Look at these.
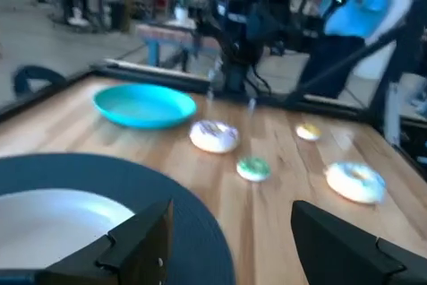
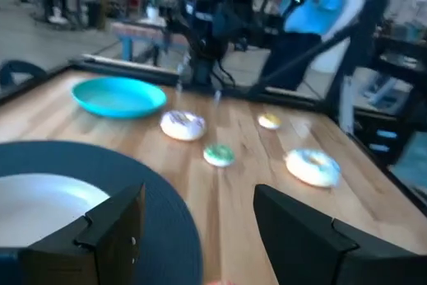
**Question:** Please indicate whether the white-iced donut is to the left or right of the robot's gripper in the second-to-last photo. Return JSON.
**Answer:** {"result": "right"}

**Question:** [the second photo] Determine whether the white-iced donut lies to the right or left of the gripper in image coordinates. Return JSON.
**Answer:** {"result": "right"}

